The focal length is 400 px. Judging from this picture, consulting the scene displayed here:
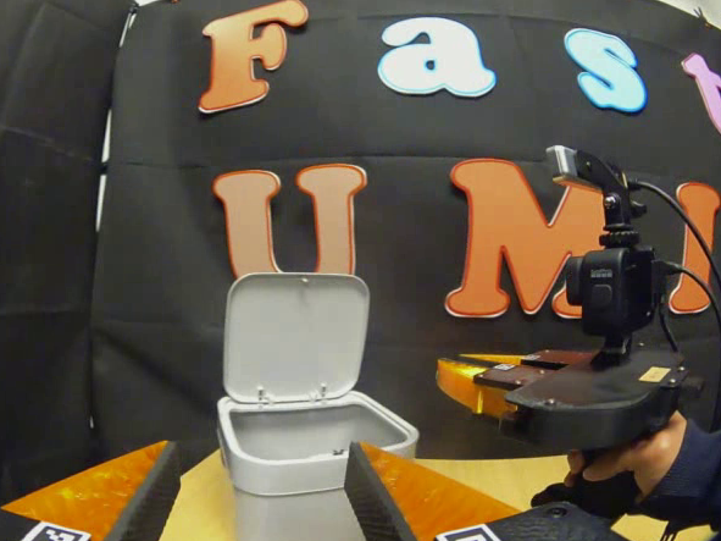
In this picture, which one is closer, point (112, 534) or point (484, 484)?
point (112, 534)

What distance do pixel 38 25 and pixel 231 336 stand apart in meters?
0.903

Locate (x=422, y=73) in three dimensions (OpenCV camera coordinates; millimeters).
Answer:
(162, -474, 750)

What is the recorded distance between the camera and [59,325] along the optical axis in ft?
2.202

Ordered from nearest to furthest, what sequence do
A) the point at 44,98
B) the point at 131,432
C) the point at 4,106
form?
the point at 4,106 → the point at 44,98 → the point at 131,432

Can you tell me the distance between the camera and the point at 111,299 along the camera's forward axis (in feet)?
2.605

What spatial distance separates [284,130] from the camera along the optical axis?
803 mm

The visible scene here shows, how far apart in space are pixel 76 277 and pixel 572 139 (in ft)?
3.826

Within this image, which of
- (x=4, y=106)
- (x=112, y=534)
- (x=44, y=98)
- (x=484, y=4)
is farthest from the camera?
(x=484, y=4)

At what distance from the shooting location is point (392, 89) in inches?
29.97

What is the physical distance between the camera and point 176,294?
2.716ft

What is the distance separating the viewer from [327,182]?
0.740 metres

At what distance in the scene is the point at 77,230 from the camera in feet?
2.394

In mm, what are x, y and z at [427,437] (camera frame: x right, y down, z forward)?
(176, 430, 824)

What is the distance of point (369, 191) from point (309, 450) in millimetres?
559

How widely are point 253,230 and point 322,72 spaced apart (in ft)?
1.450

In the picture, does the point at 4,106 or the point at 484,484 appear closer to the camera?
the point at 4,106

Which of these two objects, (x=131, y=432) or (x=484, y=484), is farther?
(x=131, y=432)

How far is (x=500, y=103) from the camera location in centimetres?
72.5

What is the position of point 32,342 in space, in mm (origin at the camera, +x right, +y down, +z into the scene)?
(-665, 183, 587)

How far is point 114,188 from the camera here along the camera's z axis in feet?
2.612

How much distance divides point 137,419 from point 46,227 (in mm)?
585

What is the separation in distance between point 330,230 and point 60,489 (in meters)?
0.712
